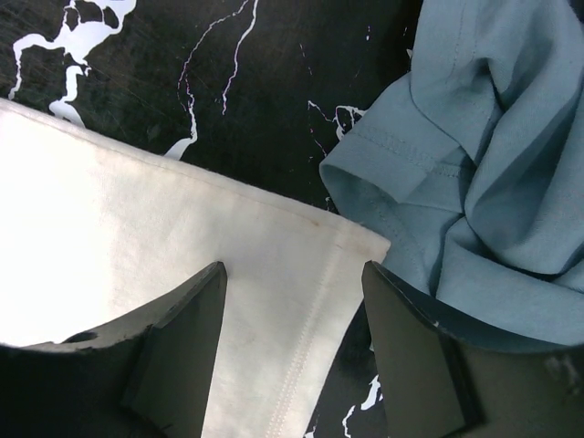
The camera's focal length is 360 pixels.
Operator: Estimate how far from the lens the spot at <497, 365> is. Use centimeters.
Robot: ~4.9 centimeters
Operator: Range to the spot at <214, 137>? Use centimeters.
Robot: ~14.0 centimeters
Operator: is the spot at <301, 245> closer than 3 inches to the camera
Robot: Nope
